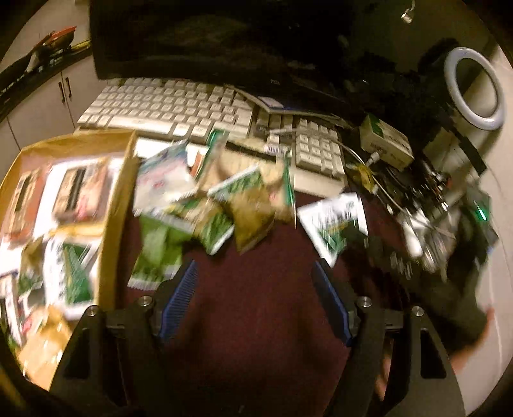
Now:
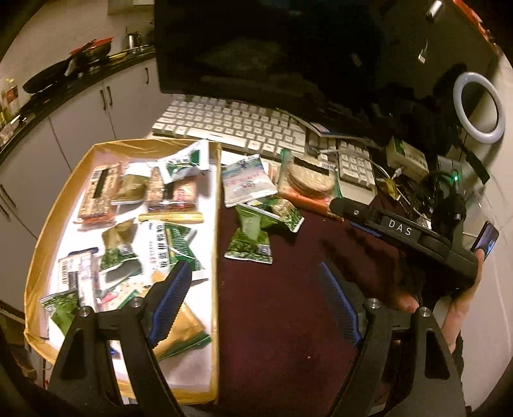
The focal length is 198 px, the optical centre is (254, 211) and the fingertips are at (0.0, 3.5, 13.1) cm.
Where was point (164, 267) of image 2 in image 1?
[61, 298]
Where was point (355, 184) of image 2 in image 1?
[317, 173]
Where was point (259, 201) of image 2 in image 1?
[172, 205]
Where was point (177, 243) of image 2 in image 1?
[74, 267]
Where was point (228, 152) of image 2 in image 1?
[152, 141]
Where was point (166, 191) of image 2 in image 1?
[73, 199]
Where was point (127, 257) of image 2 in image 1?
[34, 283]
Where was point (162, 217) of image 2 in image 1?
[68, 231]
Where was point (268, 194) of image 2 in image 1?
[184, 194]
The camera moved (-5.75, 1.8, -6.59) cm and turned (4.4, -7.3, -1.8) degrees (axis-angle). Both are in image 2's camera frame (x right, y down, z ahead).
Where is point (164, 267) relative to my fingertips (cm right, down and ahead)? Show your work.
In image 1: (61, 298)
Lens distortion: too large to triangulate
Depth by eye: about 16.4 cm
Right of the camera: about -8.3 cm
Down from the camera: about 5.1 cm
Offset = (right, down, depth) - fingertips = (-8.3, 5.1, 16.4) - (0.0, 3.5, 13.1) = (-8.3, 1.6, 3.3) cm
Is that point where the fingertips would close? no
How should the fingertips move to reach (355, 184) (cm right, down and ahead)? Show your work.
In image 1: (317, 173)
Lens distortion: too large to triangulate
Depth by eye: about 31.3 cm
Right of the camera: about 17.6 cm
Down from the camera: about -4.7 cm
Offset = (right, down, depth) - fingertips = (17.6, -4.7, 31.3) - (0.0, 3.5, 13.1) = (17.6, -8.2, 18.2) cm
Is that point where the fingertips would close? no
